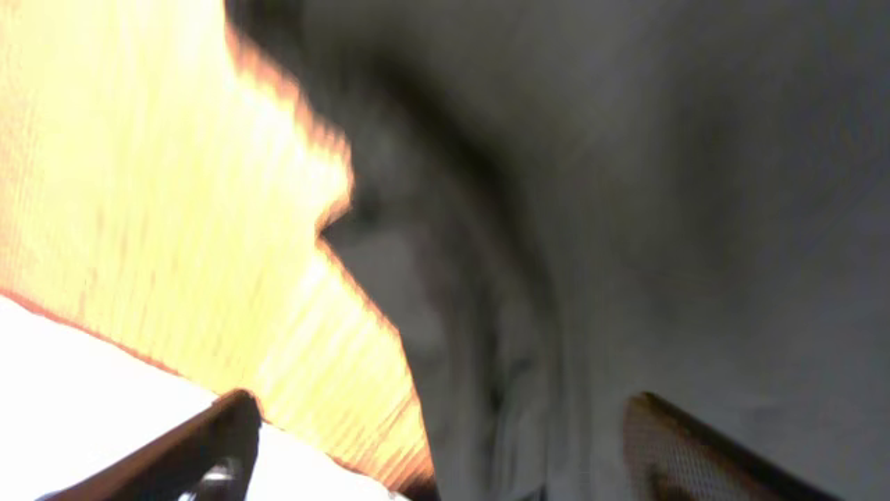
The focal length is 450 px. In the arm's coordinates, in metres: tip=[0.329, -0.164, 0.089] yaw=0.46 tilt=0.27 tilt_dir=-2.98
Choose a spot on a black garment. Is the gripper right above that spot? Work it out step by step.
Black garment: at (609, 238)
Going straight down, the gripper lands at: (504, 255)
Offset right in the picture ≈ 0.040 m
Offset up in the picture ≈ 0.010 m
Picture right, in the arm's axes = (cos(yaw), sin(yaw)) = (cos(0.46), sin(0.46)) = (0.896, 0.444)
Picture up, in the arm's axes = (-sin(yaw), cos(yaw)) = (-0.444, 0.896)
Move = offset right × picture right + offset up × picture up = 0.040 × (0.896, 0.444) + 0.010 × (-0.444, 0.896) = (0.031, 0.027) m
Goal = tip + move = (0.329, -0.164) + (0.031, 0.027) = (0.360, -0.137) m
Length of the move = √(0.031² + 0.027²) = 0.041 m
Lined up (within 0.02 m)? 0.041 ≥ 0.02, so no
